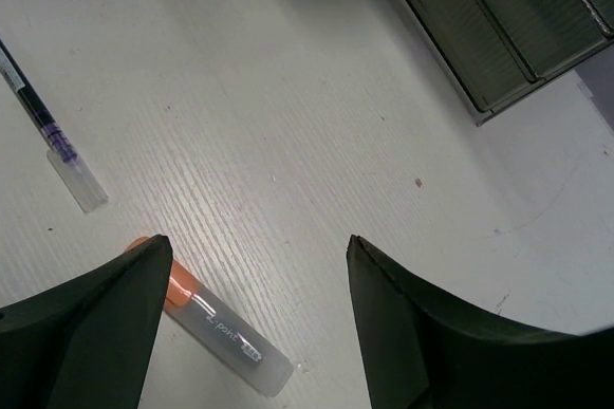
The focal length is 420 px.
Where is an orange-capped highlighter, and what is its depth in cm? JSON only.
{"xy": [218, 334], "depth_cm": 23.3}
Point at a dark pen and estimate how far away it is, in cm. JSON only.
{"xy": [33, 99], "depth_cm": 24.5}
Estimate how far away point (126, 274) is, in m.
0.11
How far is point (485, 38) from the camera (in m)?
0.29
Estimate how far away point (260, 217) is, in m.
0.27
